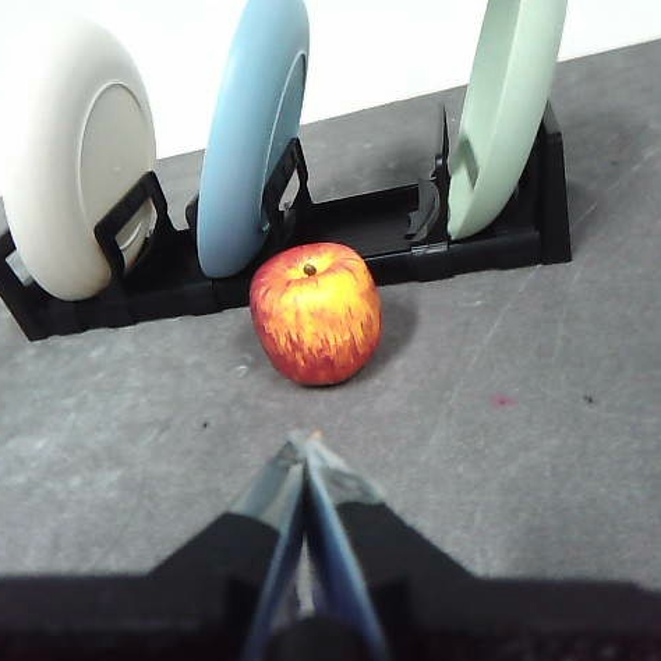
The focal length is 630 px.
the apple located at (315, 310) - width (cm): 6.7
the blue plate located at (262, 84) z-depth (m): 0.348
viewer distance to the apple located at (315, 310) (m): 0.315
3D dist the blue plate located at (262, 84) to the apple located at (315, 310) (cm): 13.4
